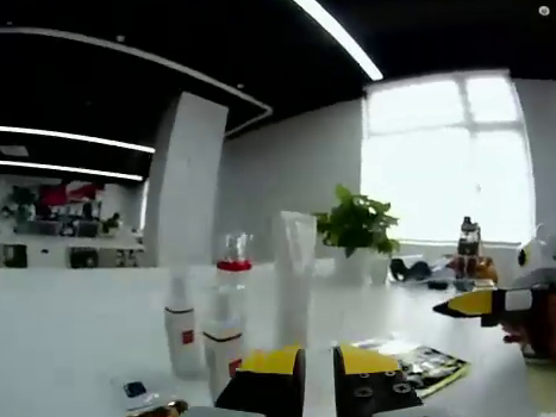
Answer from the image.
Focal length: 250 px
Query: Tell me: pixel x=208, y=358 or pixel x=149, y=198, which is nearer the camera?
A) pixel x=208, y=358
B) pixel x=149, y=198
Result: A)
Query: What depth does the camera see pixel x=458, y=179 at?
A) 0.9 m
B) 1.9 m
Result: B)
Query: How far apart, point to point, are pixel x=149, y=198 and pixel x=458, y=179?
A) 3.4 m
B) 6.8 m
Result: A)
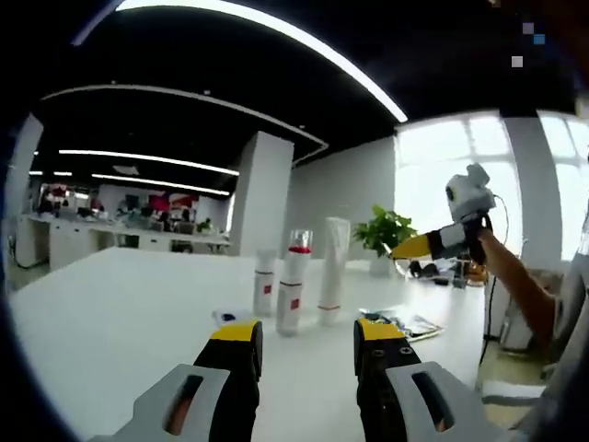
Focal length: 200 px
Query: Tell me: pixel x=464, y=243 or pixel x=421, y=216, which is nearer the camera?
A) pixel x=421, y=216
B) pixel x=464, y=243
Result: B)
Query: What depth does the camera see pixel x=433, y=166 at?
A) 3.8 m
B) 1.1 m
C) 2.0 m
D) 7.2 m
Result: C)
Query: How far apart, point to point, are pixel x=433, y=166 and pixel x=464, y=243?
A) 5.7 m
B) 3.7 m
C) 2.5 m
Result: C)
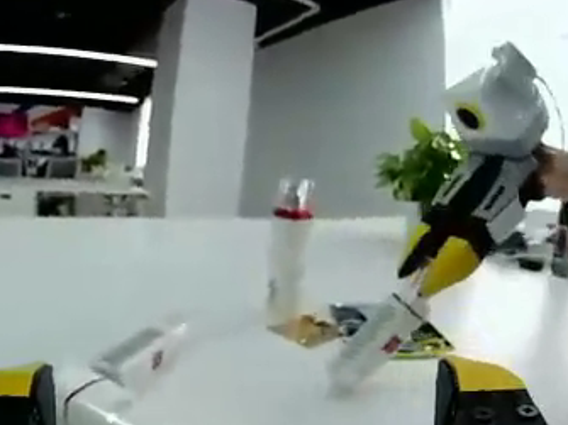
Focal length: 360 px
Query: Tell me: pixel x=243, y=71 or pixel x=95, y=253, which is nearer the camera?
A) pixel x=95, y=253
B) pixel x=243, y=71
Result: A)
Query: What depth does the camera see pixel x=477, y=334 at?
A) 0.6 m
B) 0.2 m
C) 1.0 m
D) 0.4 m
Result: D)
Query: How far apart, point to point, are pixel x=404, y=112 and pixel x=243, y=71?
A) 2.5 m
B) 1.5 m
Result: B)
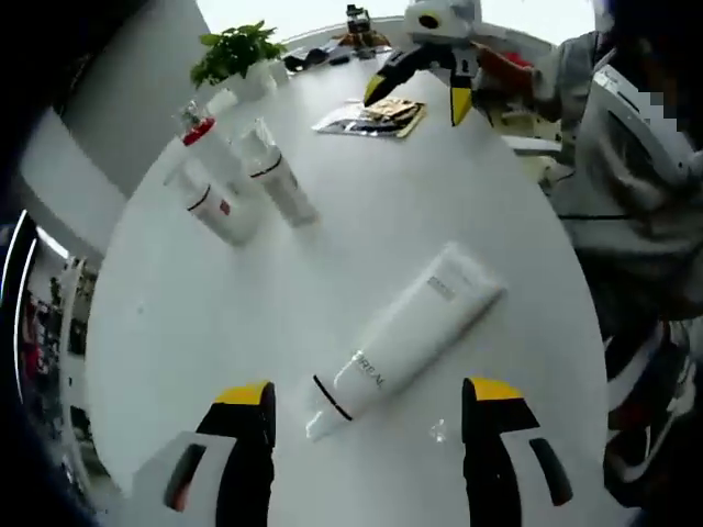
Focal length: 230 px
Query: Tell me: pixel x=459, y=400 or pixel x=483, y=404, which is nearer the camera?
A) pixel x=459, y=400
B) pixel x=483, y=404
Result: B)
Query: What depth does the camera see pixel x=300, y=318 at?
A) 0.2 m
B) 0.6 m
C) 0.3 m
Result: A)
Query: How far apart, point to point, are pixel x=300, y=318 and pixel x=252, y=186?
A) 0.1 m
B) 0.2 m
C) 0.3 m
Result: B)
